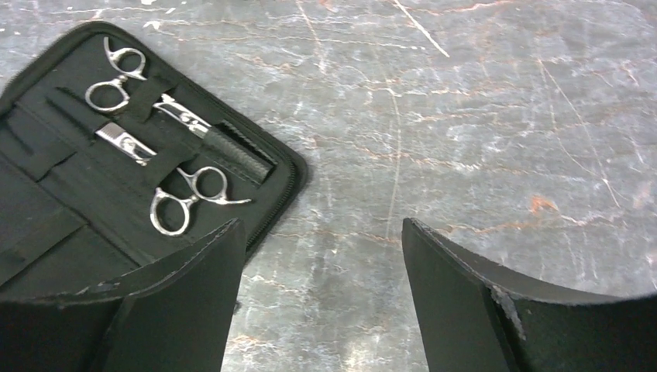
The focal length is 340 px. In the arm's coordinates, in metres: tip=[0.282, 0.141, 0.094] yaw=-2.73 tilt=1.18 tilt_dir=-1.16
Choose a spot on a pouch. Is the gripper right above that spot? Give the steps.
Pouch: pixel (47, 225)
Spot straight below the gripper: (324, 247)
Gap right in the image: about -0.184 m
Gap up in the image: about 0.011 m
Image right, in the arm's axes = (cos(yaw), sin(yaw)) = (cos(-2.73), sin(-2.73)) = (-0.916, -0.400)
Image up, in the arm's axes = (-sin(yaw), cos(yaw)) = (0.400, -0.916)
Move = gap right * image right + gap up * image up = -0.184 * (-0.916, -0.400) + 0.011 * (0.400, -0.916) = (0.173, 0.064) m
Goal = tip + move = (0.282, 0.141) + (0.173, 0.064) = (0.455, 0.205) m
Length of the move = sqrt(0.173^2 + 0.064^2) = 0.184 m
Lined up (within 0.02 m)? 0.184 >= 0.02, so no
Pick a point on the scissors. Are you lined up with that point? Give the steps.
Scissors: pixel (186, 203)
Spot straight below the gripper: (324, 247)
Gap right in the image: about -0.093 m
Gap up in the image: about 0.026 m
Image right, in the arm's axes = (cos(yaw), sin(yaw)) = (cos(-2.73), sin(-2.73)) = (-0.916, -0.400)
Image up, in the arm's axes = (-sin(yaw), cos(yaw)) = (0.400, -0.916)
Move = gap right * image right + gap up * image up = -0.093 * (-0.916, -0.400) + 0.026 * (0.400, -0.916) = (0.096, 0.013) m
Goal = tip + move = (0.282, 0.141) + (0.096, 0.013) = (0.378, 0.154) m
Length of the move = sqrt(0.096^2 + 0.013^2) = 0.097 m
Lined up (within 0.02 m)? 0.097 >= 0.02, so no
